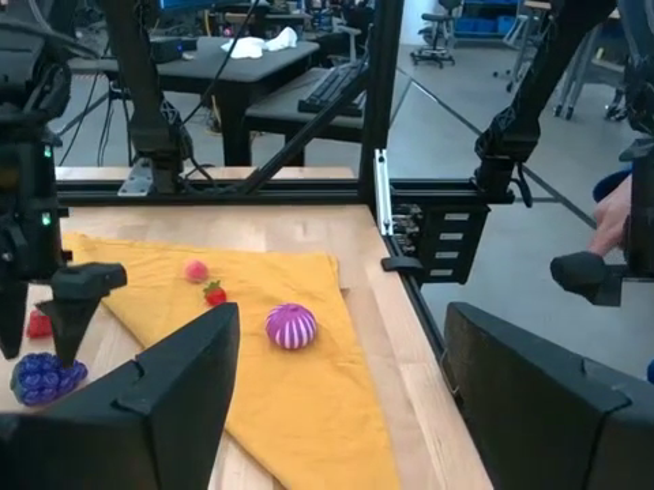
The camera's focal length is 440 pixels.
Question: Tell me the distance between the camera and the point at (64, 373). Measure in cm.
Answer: 40.2

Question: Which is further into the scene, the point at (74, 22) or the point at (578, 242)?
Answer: point at (578, 242)

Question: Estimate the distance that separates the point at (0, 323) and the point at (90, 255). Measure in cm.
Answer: 22.2

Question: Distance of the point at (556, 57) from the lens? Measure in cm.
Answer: 66.6

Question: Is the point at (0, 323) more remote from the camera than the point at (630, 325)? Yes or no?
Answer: no

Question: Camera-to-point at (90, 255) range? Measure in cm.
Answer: 60.6

